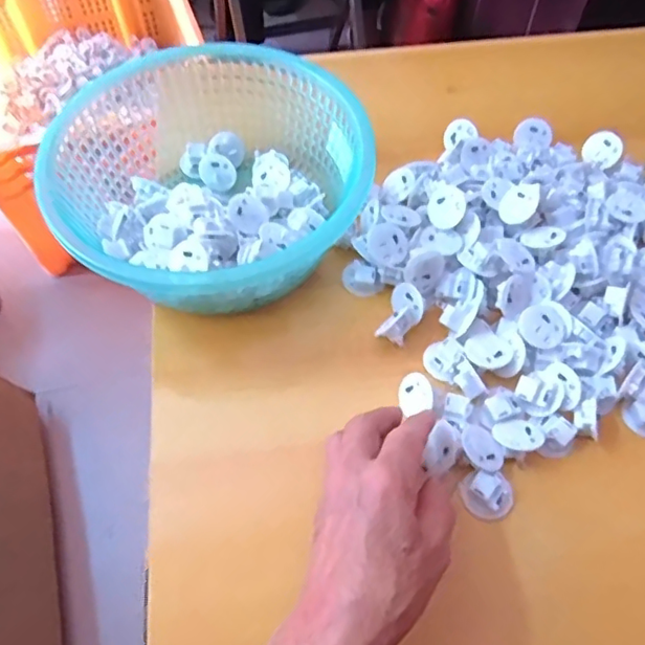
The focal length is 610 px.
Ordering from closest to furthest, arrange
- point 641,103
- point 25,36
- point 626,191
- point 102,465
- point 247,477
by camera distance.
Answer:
point 247,477 < point 626,191 < point 641,103 < point 102,465 < point 25,36

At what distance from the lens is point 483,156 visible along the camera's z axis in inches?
21.27

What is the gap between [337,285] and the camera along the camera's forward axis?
0.492 metres

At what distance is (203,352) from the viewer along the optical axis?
459mm

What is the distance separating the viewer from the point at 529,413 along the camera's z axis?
16.71 inches

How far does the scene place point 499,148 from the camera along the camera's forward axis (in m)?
0.546

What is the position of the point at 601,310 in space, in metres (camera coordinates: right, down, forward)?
(0.208, -0.009, 0.452)

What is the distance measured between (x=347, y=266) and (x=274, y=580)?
0.804ft

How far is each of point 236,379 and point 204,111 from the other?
24.7 centimetres

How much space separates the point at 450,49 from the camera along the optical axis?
626mm

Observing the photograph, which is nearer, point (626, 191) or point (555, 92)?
point (626, 191)

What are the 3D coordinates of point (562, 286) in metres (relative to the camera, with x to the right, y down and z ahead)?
(0.180, -0.027, 0.454)

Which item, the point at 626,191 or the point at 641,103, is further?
the point at 641,103

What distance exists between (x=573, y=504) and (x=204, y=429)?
255 millimetres

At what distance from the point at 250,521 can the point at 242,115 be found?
1.144 feet

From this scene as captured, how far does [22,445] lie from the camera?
0.864 meters

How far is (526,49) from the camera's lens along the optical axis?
0.630m

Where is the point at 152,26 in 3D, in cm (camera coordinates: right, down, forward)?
(-37.5, -65.3, 134.0)

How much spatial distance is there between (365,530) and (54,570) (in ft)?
2.279

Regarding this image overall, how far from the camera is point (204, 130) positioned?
0.547 metres

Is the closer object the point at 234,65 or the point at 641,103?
the point at 234,65

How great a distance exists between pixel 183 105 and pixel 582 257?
0.352m

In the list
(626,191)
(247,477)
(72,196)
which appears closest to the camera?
(247,477)
